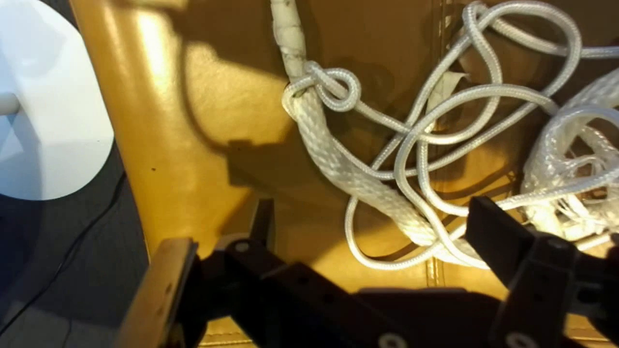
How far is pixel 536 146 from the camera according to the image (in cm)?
22.2

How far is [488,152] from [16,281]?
4.868 feet

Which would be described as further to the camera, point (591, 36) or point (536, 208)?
point (536, 208)

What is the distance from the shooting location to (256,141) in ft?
0.776

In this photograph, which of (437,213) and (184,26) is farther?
(437,213)

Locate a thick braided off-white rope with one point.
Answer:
(333, 162)

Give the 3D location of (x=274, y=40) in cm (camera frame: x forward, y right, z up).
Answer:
(21.6, -2.1, 8.1)

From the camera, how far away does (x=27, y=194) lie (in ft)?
3.392

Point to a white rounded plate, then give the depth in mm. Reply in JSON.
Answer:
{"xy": [53, 106], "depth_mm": 943}

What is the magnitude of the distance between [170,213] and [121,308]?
1.178 m

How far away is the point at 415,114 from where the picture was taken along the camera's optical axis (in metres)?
0.225

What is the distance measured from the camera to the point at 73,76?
91.3cm

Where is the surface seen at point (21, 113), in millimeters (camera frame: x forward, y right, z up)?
(954, -772, 163)

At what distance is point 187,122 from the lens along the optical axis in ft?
0.764

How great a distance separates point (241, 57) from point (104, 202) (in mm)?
1046

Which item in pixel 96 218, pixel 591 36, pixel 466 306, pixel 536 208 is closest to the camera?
pixel 466 306

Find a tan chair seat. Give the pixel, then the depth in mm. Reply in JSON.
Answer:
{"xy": [165, 184], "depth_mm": 247}

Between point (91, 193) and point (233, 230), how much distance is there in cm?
100.9

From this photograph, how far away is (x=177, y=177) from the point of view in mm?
245

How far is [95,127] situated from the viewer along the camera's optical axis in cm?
95.8
